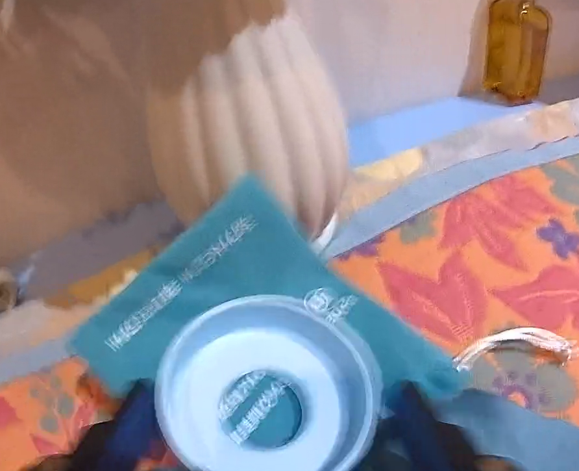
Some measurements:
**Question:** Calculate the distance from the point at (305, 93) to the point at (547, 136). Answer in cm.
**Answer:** 22.8 cm

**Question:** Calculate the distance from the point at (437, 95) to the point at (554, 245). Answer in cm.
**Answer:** 18.8 cm

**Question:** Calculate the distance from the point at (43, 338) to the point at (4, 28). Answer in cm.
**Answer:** 18.0 cm

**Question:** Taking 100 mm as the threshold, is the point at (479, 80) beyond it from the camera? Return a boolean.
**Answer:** true

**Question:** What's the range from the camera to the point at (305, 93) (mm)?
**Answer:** 147 mm

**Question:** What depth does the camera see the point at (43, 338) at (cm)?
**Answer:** 18.2 cm

